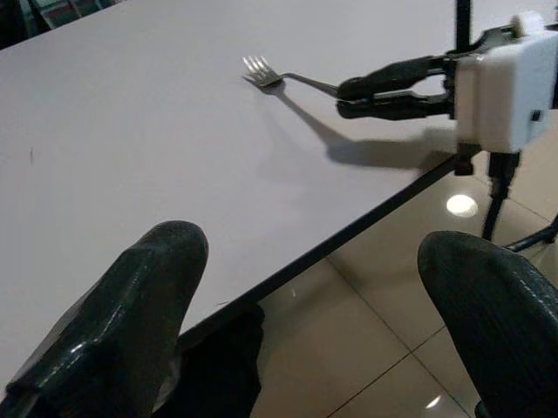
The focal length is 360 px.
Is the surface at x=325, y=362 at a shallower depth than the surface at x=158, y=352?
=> Nope
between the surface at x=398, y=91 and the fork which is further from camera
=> The fork
